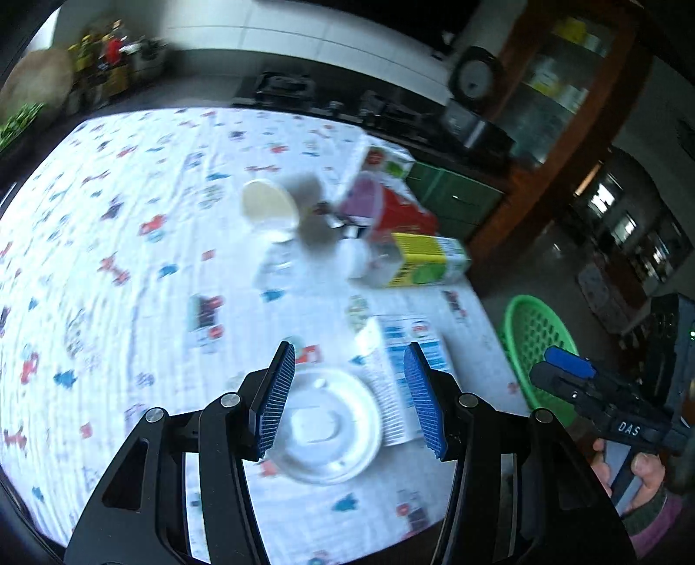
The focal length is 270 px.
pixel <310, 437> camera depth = 18 cm
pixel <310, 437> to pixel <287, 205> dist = 21 cm
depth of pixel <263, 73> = 68 cm
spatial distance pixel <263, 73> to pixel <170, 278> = 86 cm
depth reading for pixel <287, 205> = 25 cm
